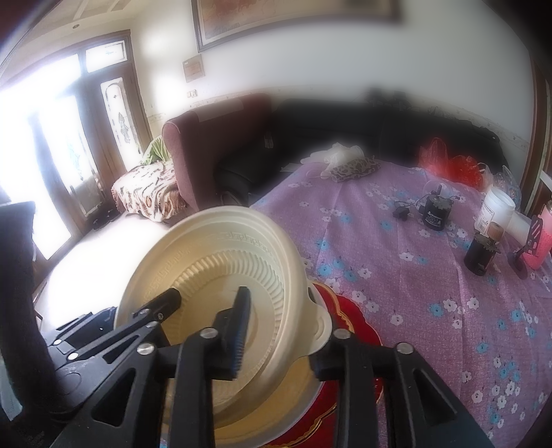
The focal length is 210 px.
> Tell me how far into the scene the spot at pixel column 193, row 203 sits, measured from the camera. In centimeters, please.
136.9 cm
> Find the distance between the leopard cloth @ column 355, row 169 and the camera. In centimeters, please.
51.8 cm
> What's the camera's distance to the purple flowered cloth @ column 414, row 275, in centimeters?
27.5 cm
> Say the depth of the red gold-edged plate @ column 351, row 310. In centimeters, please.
21.0 cm
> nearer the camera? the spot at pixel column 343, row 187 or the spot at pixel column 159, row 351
The spot at pixel column 159, row 351
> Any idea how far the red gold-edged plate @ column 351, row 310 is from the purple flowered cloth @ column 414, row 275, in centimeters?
15.2 cm
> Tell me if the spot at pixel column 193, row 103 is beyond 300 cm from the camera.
No
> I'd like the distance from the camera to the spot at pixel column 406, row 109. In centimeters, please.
104.4 cm
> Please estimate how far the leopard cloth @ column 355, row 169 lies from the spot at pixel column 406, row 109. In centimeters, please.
112.5 cm
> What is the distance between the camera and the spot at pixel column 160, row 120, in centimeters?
238.7 cm
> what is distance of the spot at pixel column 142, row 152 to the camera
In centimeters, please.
256.5 cm
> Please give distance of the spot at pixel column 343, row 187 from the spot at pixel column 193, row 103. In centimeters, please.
237.5 cm
